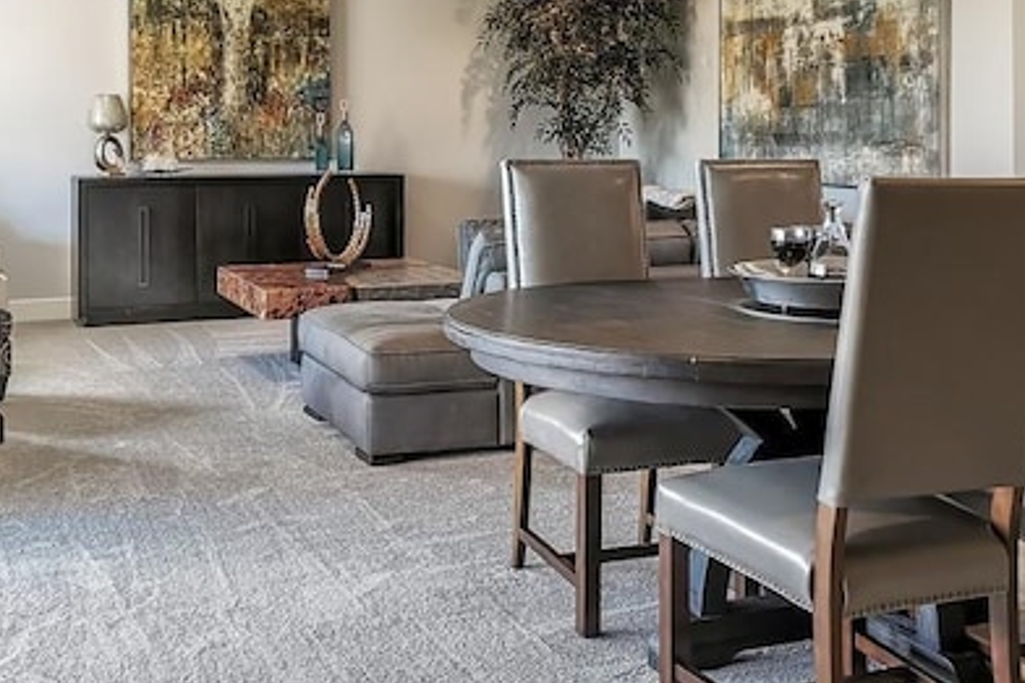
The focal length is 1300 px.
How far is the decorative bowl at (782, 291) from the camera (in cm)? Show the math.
Edges: (733, 275), (846, 275)
True size ≈ 23.1 cm
Size in pixels = 846 - 733 = 113 px
Depth = focal length × true size / size in pixels = 1300 × 23.1 / 113 = 265.8 cm
